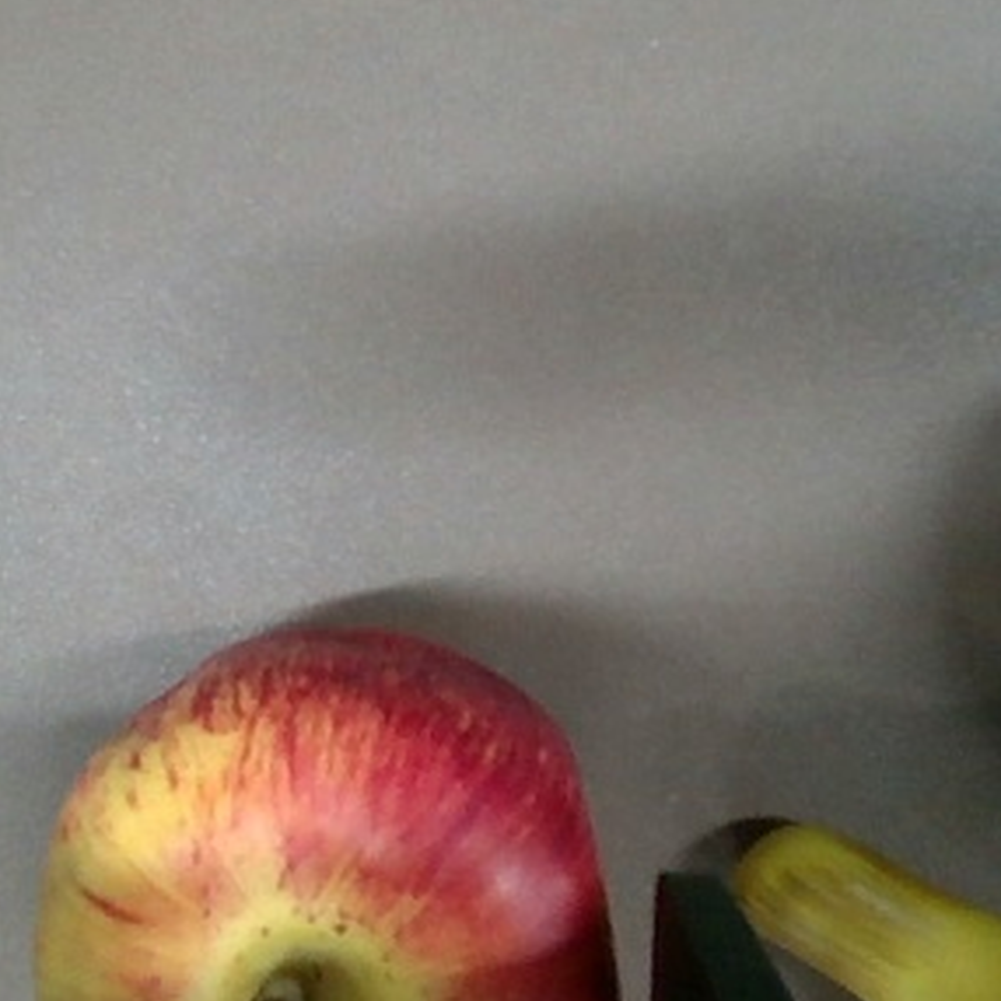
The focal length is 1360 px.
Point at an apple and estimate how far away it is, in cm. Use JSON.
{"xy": [323, 964], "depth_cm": 14.1}
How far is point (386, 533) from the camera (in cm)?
20.1
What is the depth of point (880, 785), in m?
0.193
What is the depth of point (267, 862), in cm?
14.1
